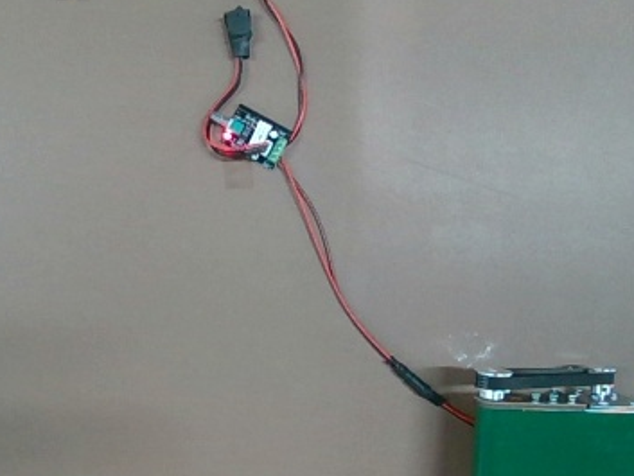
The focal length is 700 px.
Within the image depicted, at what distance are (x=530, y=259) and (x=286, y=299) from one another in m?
0.209

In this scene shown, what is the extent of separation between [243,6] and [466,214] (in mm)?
250

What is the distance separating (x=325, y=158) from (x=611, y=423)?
0.304 m

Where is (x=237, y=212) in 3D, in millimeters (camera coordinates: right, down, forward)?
(-66, -20, 578)

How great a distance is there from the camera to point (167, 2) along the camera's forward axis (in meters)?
0.568

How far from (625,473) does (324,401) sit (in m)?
0.240

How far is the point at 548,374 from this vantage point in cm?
56.0

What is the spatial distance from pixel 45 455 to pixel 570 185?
49.8cm

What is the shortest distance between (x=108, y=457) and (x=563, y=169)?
45.4 cm

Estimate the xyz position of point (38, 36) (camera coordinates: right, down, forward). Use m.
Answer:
(-0.225, -0.162, 0.555)

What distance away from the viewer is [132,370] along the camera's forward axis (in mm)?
567

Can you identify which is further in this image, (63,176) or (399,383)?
(399,383)

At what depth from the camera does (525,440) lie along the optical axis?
543 millimetres

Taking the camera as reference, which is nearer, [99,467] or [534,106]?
[99,467]

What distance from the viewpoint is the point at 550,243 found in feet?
2.009

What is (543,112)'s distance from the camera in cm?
60.9

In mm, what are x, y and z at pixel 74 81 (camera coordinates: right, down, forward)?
(-197, -127, 559)

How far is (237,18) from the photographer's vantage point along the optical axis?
0.564 meters

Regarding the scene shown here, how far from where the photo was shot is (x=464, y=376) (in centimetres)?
60.5

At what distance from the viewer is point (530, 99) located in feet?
1.994

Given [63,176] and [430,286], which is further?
[430,286]
